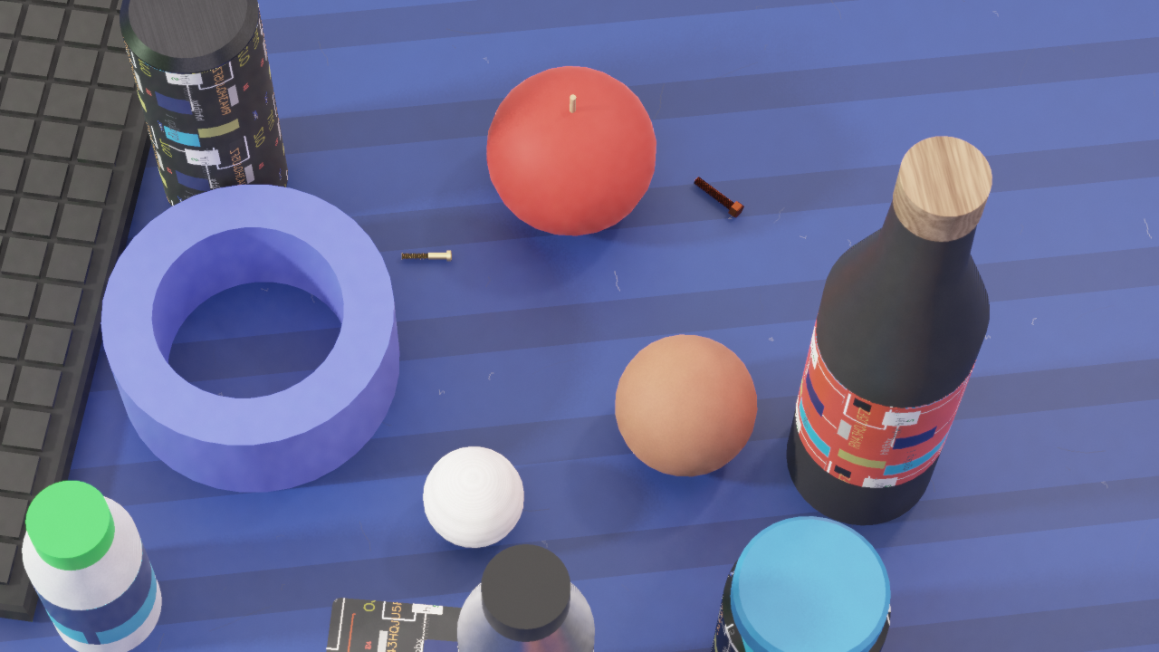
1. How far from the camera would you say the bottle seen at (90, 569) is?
about 88.9 centimeters
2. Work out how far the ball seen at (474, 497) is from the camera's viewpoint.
about 94.6 centimeters
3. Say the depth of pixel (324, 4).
about 109.0 centimeters
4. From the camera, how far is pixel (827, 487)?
about 96.3 centimeters
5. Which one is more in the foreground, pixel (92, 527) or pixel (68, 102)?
pixel (92, 527)
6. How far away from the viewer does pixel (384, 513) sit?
about 98.3 centimeters
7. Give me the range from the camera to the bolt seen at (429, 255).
about 103.1 centimeters
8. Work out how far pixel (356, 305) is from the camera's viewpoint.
about 97.0 centimeters
